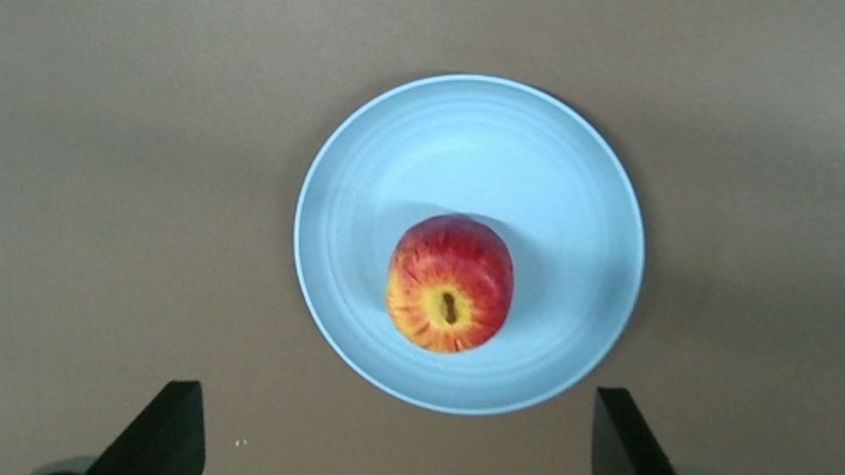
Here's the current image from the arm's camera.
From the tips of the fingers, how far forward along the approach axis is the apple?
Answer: around 17.2 cm
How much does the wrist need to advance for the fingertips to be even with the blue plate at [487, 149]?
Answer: around 22.6 cm
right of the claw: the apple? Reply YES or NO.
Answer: YES
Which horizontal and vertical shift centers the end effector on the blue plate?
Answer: right by 3.7 cm and up by 5.7 cm
